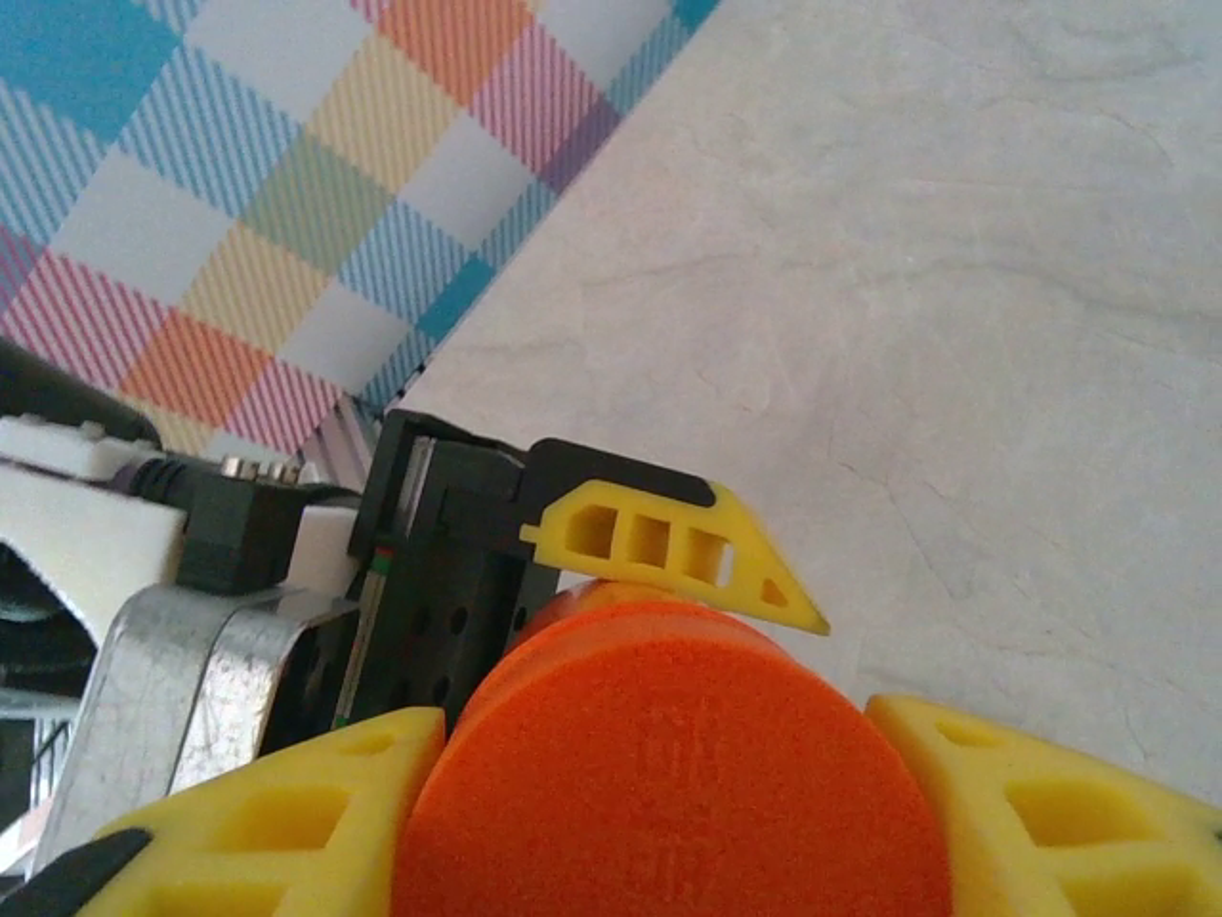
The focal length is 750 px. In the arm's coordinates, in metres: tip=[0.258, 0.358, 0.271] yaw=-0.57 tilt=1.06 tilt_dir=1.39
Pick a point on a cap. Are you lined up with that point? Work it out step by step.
Cap: at (669, 767)
Where the gripper would land if lowered vertically: (1001, 808)
Gap right in the image ≈ 0.020 m (measured in the arm's xy plane; from this camera angle, the point appears left of the landing spot)
Gap up in the image ≈ -0.006 m (measured in the arm's xy plane; from this camera angle, the point appears above the landing spot)
Image right, in the arm's axes = (cos(yaw), sin(yaw)) = (cos(-0.57), sin(-0.57)) = (0.842, -0.540)
Image up, in the arm's axes = (-sin(yaw), cos(yaw)) = (0.540, 0.842)
Move = gap right × image right + gap up × image up = 0.020 × (0.842, -0.540) + (-0.006) × (0.540, 0.842) = (0.014, -0.016) m
New position = tip + move = (0.258, 0.358) + (0.014, -0.016) = (0.272, 0.342) m
Distance to move = √(0.014² + (-0.016)²) = 0.021 m
Lined up (within 0.02 m)? 0.021 ≥ 0.02, so no
